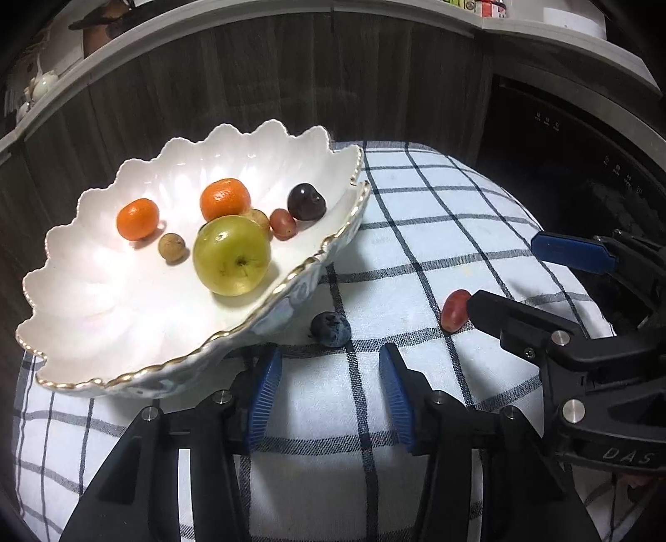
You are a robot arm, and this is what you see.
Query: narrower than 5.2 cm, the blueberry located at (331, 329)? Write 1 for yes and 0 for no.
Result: 1
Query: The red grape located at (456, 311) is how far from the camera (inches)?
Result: 5.3 in.
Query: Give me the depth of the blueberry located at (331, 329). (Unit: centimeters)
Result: 13.2 cm.
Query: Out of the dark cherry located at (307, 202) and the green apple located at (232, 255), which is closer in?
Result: The green apple.
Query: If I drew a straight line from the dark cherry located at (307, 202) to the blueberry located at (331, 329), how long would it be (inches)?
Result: 3.6 in.
